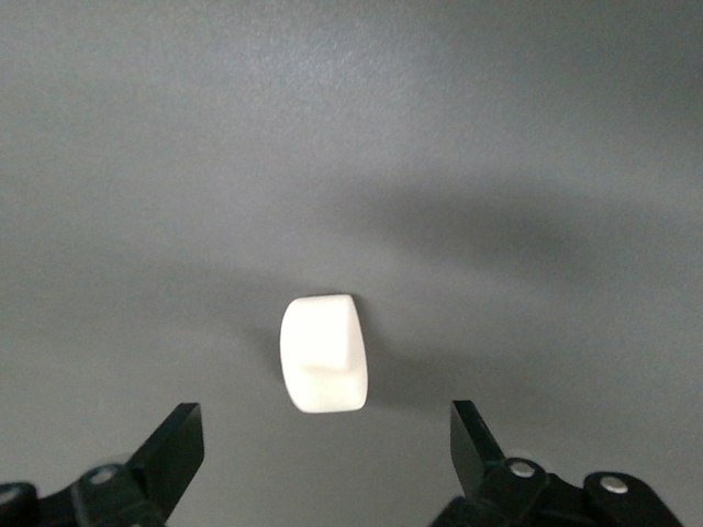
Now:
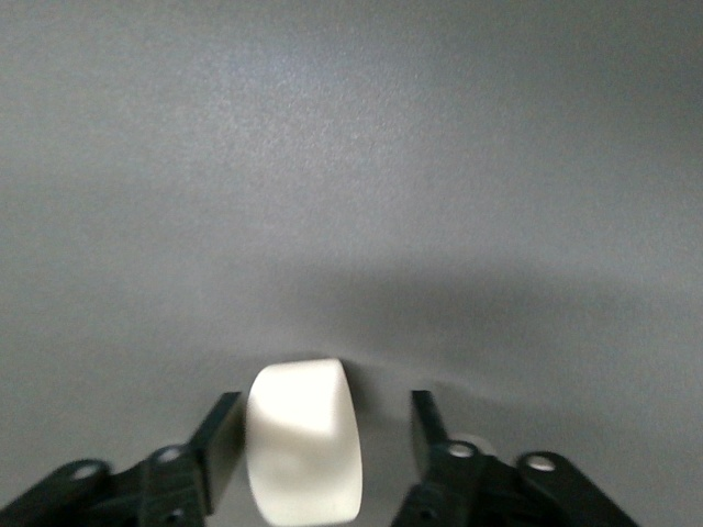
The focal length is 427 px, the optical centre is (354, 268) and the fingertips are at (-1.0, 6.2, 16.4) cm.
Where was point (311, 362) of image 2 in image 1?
[328, 297]
